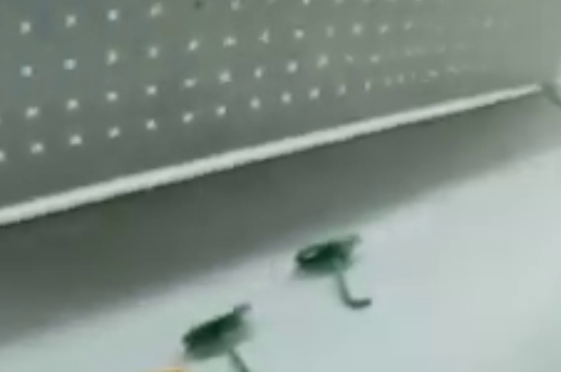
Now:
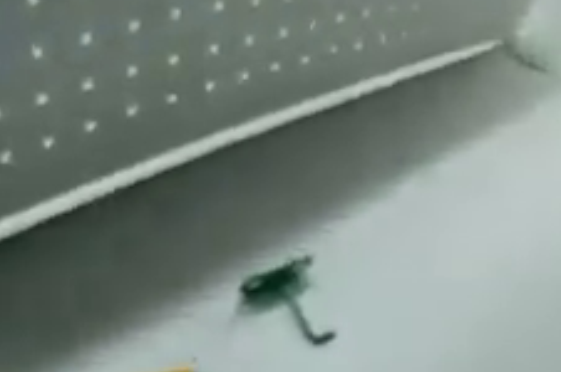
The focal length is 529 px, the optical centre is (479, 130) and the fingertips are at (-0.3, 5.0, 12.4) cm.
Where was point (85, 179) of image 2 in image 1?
[145, 169]
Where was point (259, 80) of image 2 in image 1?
[300, 103]
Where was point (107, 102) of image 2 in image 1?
[167, 107]
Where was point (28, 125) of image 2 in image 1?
[99, 116]
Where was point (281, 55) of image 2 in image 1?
[322, 83]
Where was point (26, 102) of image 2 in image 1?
[99, 98]
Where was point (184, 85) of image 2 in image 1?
[233, 100]
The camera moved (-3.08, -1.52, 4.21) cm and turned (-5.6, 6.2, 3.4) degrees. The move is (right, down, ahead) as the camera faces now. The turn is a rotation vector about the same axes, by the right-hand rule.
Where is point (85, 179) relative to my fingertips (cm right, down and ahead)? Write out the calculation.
Same point in image 1: (145, 169)
Lens distortion: significant, but it mostly cancels in the depth
With the camera's turn undone = (145, 169) rotated by (5.6, -6.2, -3.4) degrees = (62, 141)
Shift in y = 141 - 179 = -38 px
Pixels from centre = 141 - 130 = 11 px
Depth = (focal length × move down - pixels from centre × move ahead) / shift = (529 × (-1.52) - 11 × 4.21) / (-38) = (-804.08 - 46.31) / (-38) = -850.39 / (-38) = 22.4 cm
Right of the camera ≈ -21.0 cm
Down from the camera ≈ 2.7 cm
Offset = (right, down, depth) - fingertips = (-21.0, 2.7, 22.4) - (-0.3, 5.0, 12.4) = (-20.7, -2.3, 10.0) cm
Between the fingers? no
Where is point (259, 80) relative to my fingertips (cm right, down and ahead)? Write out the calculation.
Same point in image 1: (300, 103)
Lens distortion: too large to triangulate
Estimated depth ≈ 31.3 cm
Right of the camera ≈ -13.9 cm
Down from the camera ≈ -3.1 cm
Offset = (right, down, depth) - fingertips = (-13.9, -3.1, 31.3) - (-0.3, 5.0, 12.4) = (-13.6, -8.1, 18.9) cm
Between the fingers? no
